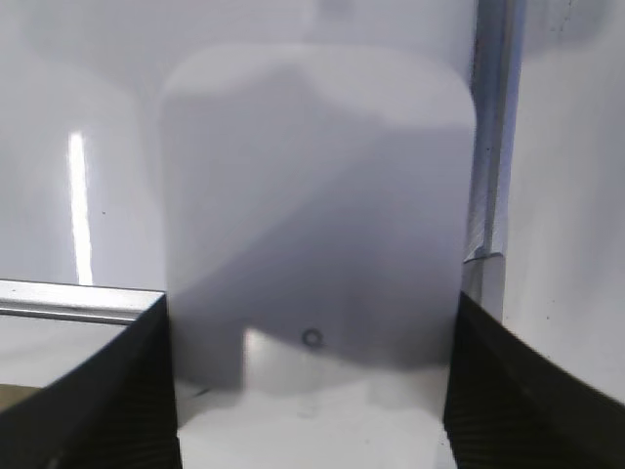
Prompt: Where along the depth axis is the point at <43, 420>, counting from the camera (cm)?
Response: 7 cm

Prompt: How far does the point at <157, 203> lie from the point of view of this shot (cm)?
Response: 24 cm

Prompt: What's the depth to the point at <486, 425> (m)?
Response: 0.09 m

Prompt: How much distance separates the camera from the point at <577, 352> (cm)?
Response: 23 cm

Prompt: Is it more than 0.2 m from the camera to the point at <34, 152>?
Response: Yes

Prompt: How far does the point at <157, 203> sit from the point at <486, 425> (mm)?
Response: 191 mm

